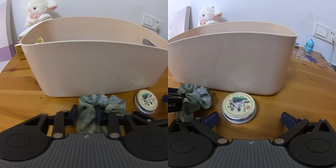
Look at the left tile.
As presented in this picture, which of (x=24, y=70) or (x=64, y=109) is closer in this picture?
(x=64, y=109)

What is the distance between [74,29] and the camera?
0.843ft

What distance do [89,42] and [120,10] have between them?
514 mm

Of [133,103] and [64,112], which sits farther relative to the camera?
[133,103]

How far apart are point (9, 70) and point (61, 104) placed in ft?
0.781

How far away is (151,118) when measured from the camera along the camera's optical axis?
0.111m

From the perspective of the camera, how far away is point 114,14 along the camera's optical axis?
1.370 feet

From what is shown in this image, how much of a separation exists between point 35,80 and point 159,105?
0.314m

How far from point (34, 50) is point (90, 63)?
0.228ft

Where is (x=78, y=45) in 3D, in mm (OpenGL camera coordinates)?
(-6, 41, -96)

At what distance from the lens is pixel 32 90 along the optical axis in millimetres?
201

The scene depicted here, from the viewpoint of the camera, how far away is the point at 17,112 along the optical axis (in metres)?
0.161

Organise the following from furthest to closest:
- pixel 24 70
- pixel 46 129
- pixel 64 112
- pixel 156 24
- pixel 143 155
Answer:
pixel 156 24
pixel 24 70
pixel 64 112
pixel 46 129
pixel 143 155

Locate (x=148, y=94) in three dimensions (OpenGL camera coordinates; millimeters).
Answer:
(139, -22, -173)

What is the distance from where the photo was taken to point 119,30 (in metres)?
0.270

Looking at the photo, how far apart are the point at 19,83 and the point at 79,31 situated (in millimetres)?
231

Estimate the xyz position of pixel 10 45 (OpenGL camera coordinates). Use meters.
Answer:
(-0.441, 0.230, -0.411)

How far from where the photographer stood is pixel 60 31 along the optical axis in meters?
0.252

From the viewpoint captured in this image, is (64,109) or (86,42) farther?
(64,109)

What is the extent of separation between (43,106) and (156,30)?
0.760 metres

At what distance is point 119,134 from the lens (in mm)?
60

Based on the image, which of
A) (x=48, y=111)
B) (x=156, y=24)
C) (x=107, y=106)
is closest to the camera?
(x=107, y=106)

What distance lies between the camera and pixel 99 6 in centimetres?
38.7
